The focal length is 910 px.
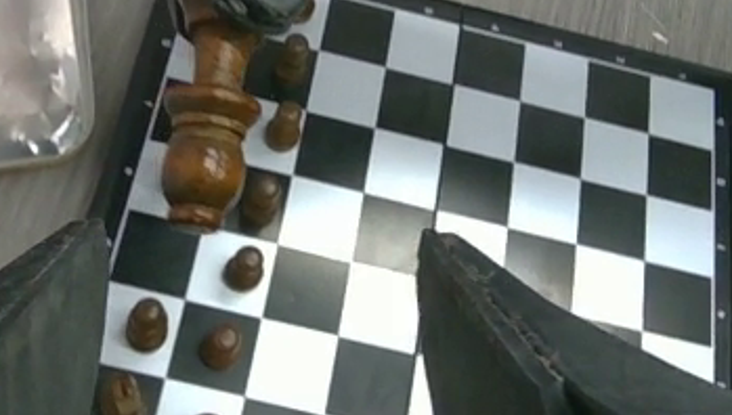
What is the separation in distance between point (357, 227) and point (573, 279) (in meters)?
0.096

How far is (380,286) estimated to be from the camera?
38.2cm

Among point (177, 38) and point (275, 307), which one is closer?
point (275, 307)

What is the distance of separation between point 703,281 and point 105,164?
265 millimetres

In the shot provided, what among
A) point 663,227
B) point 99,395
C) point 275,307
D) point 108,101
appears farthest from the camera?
point 663,227

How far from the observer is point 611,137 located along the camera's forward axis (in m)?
0.432

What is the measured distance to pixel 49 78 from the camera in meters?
0.392

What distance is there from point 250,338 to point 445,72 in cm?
15.4

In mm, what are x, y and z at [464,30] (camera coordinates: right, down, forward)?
(46, -85, 434)

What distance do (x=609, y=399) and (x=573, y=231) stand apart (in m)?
0.337

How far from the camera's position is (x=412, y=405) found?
36.9cm

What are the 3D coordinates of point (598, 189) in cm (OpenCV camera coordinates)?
(10.3, -0.9, 42.1)

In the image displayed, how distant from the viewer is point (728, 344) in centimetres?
41.1

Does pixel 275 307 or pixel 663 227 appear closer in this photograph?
pixel 275 307

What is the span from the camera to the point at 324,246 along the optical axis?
1.254 ft

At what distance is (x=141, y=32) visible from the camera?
0.410 meters

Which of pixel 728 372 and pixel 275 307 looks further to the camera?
pixel 728 372

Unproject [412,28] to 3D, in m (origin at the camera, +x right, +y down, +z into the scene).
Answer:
(0.021, -0.085, 0.427)

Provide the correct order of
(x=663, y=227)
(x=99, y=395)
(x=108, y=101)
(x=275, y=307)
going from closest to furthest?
(x=99, y=395) < (x=275, y=307) < (x=108, y=101) < (x=663, y=227)

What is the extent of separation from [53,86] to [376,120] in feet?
0.477

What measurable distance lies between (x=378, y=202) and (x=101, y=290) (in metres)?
0.252

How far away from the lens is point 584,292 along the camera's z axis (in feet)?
1.321

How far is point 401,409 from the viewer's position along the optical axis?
367 millimetres
